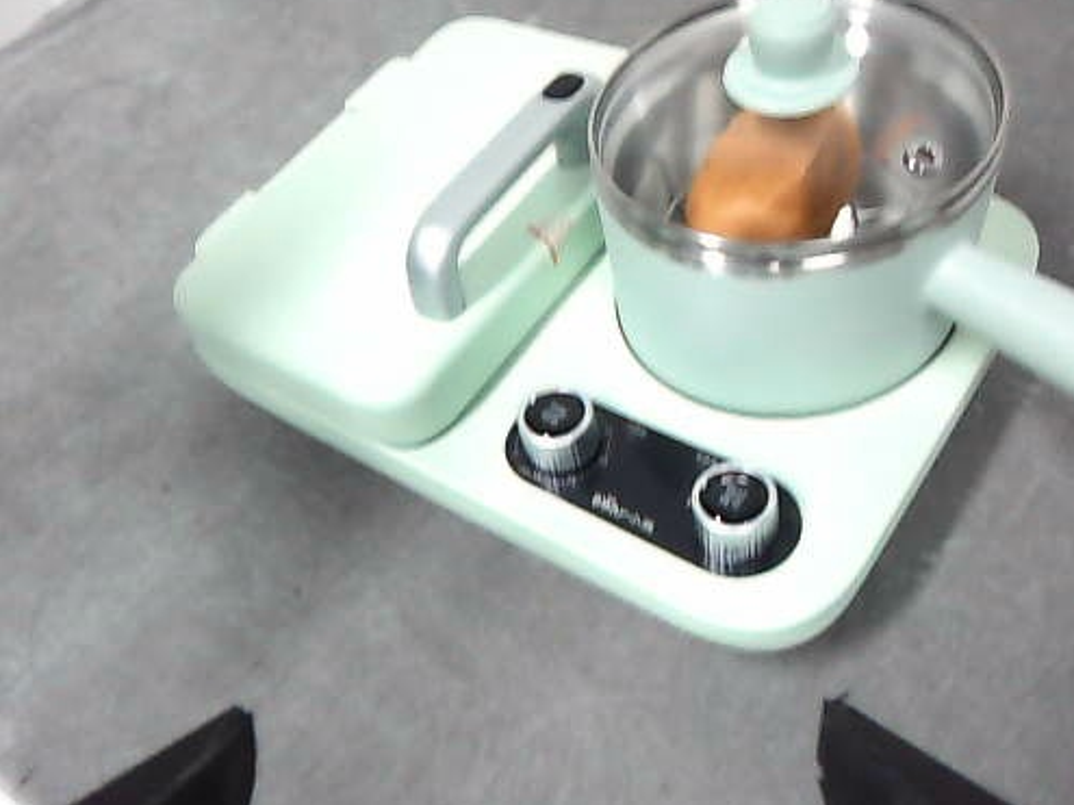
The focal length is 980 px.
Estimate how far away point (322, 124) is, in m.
0.69
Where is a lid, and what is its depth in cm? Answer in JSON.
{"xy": [925, 92], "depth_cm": 37.3}
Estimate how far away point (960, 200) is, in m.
0.34
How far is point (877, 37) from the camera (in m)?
0.39
